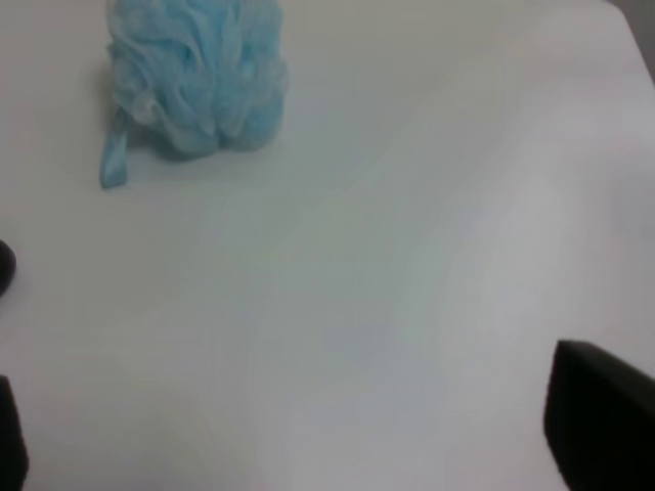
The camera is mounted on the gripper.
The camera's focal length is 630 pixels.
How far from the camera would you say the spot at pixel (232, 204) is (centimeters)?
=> I'd say 44.2 cm.
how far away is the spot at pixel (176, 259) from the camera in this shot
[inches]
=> 16.4 in or so.
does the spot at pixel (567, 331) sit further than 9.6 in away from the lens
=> yes
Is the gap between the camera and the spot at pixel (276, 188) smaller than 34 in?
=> yes
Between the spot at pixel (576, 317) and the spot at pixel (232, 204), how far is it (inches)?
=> Looks like 9.5 in.
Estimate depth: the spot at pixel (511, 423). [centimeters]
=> The depth is 36.3 cm.
